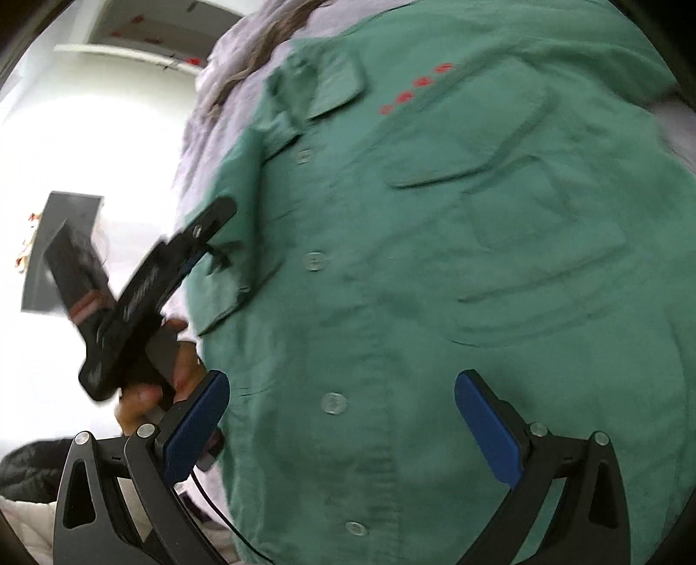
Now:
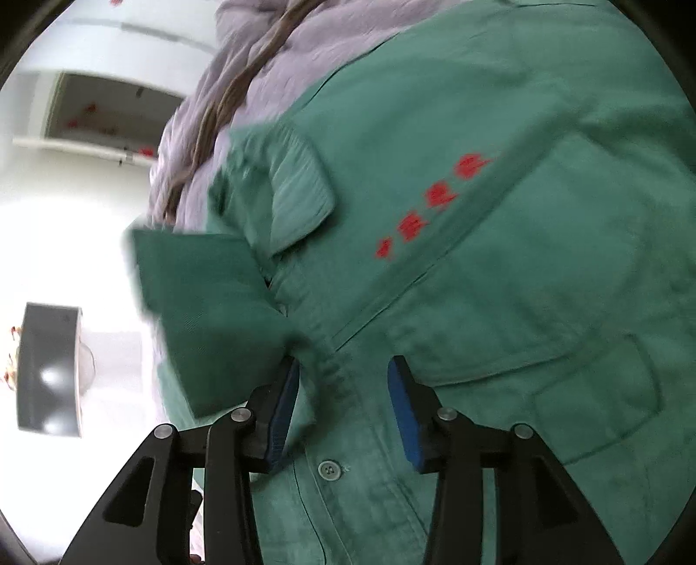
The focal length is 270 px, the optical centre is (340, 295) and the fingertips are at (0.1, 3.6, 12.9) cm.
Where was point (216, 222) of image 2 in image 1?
[269, 100]
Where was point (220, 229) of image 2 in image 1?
[273, 104]
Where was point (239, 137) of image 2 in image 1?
[300, 45]
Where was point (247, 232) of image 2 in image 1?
[292, 107]
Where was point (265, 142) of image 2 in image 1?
[321, 50]
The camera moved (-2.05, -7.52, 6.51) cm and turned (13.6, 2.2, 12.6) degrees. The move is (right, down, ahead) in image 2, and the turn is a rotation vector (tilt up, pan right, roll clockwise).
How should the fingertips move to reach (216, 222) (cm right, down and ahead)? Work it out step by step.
Same point in image 1: (269, 100)
Lens distortion: too large to triangulate
Estimated depth: about 24.3 cm
Right of the camera: about -12.4 cm
Down from the camera: about -7.3 cm
From the fingertips = (right, down, depth) - fingertips = (-12.4, -7.3, 24.3) - (0.1, 3.6, 12.9) = (-12.5, -10.9, 11.4) cm
Between the fingers? no
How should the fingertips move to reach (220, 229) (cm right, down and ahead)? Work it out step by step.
Same point in image 1: (273, 104)
Lens distortion: too large to triangulate
Estimated depth: about 23.9 cm
Right of the camera: about -11.7 cm
Down from the camera: about -6.4 cm
From the fingertips = (right, down, depth) - fingertips = (-11.7, -6.4, 23.9) - (0.1, 3.6, 12.9) = (-11.8, -10.0, 11.0) cm
Between the fingers? no
